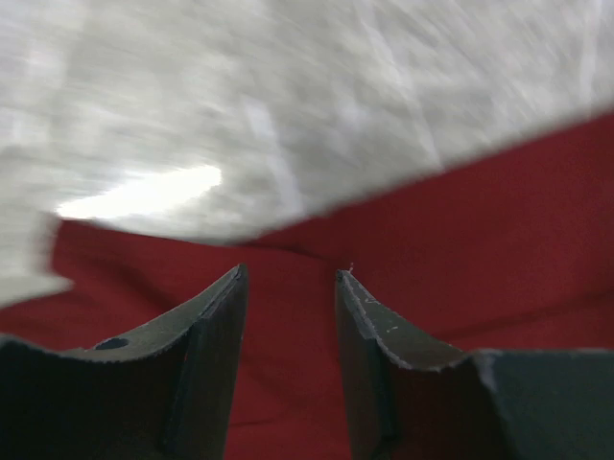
- forward gap from the gripper tips along the gripper's axis to the red cloth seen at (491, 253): 9 cm
- required lateral move for the red cloth: Right
